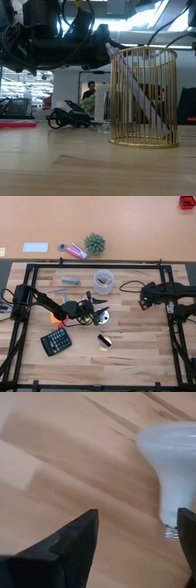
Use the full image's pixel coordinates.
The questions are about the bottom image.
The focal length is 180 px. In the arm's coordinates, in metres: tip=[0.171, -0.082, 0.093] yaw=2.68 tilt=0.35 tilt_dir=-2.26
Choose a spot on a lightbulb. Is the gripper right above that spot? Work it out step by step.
Lightbulb: pixel (184, 465)
Spot straight below the gripper: (124, 501)
Gap right in the picture ≈ 0.052 m
Gap up in the picture ≈ 0.038 m
Picture right, in the arm's axes = (cos(yaw), sin(yaw)) = (cos(2.68), sin(2.68)) = (-0.895, 0.445)
Picture up, in the arm's axes = (-sin(yaw), cos(yaw)) = (-0.445, -0.895)
Move = gap right × picture right + gap up × picture up = 0.052 × (-0.895, 0.445) + 0.038 × (-0.445, -0.895) = (-0.063, -0.011) m
New position = tip + move = (0.171, -0.082) + (-0.063, -0.011) = (0.108, -0.093) m
Distance to move = √((-0.063)² + (-0.011)²) = 0.064 m
Lined up (within 0.02 m)? 0.064 ≥ 0.02, so no
